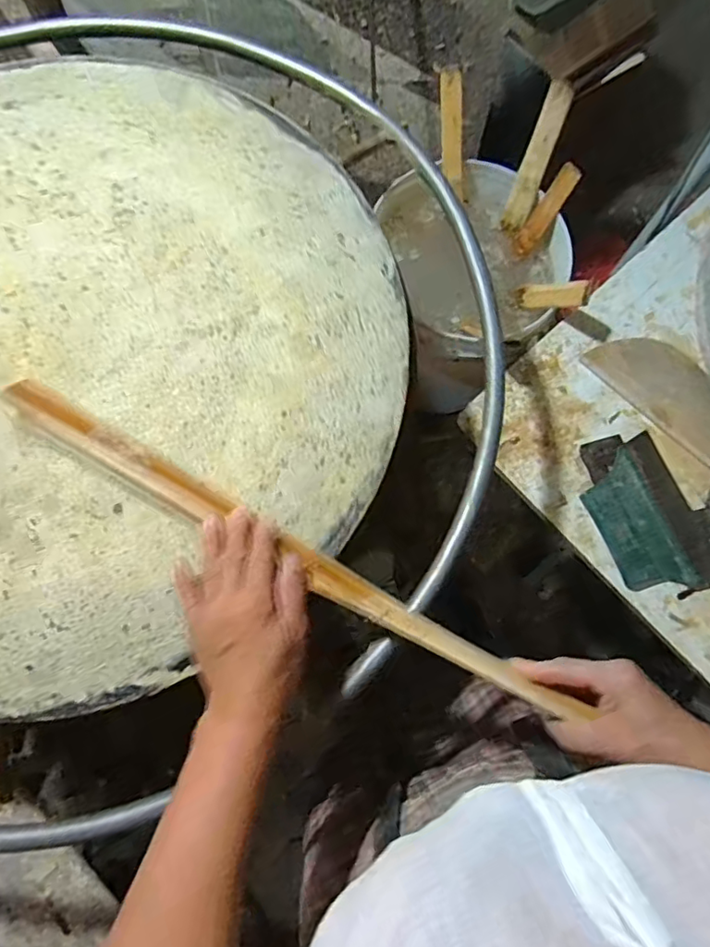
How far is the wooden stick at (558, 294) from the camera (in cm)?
76.4
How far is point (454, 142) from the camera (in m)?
0.782
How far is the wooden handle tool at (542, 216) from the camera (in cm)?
81.2
